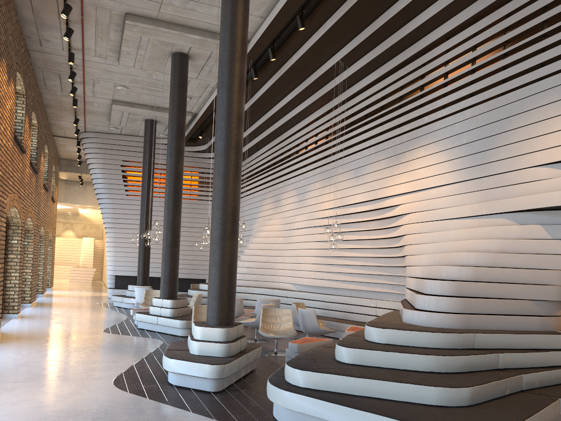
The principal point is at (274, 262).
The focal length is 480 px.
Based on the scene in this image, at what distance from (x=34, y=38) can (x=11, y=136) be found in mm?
2460

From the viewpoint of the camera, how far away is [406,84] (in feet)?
28.3

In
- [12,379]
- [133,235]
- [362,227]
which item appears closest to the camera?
[12,379]

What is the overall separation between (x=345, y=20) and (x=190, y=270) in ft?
39.8

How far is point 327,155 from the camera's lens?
11286mm

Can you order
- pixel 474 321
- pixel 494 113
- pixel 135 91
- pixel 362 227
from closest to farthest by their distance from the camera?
pixel 474 321
pixel 494 113
pixel 362 227
pixel 135 91

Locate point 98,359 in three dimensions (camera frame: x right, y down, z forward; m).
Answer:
(-2.64, 1.44, 7.22)

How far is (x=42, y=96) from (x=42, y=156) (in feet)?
6.41

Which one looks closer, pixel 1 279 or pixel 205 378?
pixel 205 378

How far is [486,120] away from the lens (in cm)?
668

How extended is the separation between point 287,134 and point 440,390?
10.8m

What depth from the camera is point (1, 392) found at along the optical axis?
5264 mm

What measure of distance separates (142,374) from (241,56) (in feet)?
14.3

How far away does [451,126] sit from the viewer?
24.0ft

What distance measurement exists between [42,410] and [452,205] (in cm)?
599

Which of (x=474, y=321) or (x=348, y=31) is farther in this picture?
(x=348, y=31)

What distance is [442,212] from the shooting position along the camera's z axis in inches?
291

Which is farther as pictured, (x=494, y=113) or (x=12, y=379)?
(x=494, y=113)

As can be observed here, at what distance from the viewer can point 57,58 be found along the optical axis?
37.2 feet

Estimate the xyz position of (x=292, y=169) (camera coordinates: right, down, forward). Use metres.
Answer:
(0.49, -2.54, 13.09)

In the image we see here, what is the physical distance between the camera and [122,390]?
5607 millimetres

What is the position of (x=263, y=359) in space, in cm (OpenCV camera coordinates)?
(-18, 157, 780)

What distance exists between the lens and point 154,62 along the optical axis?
10973 millimetres
